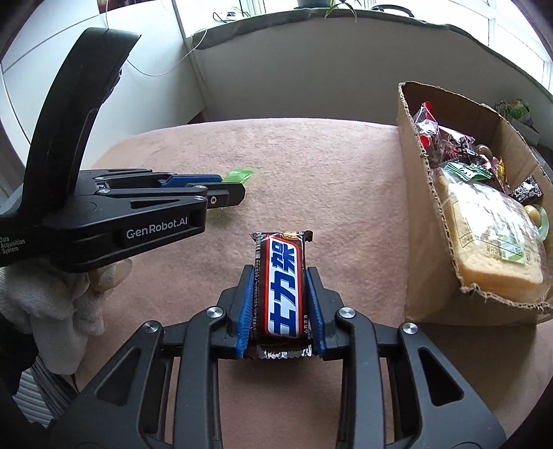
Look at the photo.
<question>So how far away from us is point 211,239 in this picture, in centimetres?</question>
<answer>Approximately 17 cm</answer>
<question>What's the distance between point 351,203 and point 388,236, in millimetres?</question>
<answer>Approximately 41 mm</answer>
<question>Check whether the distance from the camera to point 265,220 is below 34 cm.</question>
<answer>Yes</answer>
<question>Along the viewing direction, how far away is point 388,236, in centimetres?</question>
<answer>Approximately 14 cm</answer>
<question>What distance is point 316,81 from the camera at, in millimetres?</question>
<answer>Approximately 567 mm</answer>
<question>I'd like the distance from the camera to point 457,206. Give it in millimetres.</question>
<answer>Approximately 97 mm</answer>
